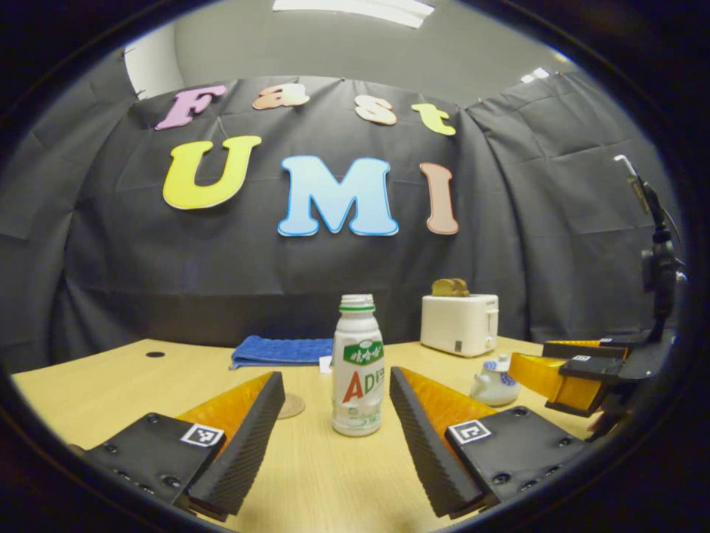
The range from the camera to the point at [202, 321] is 41.9 centimeters.
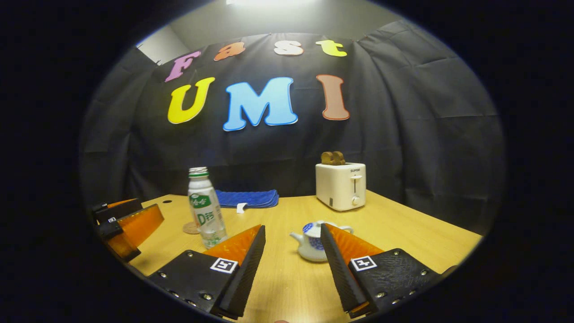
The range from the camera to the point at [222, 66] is 53.7 centimeters.
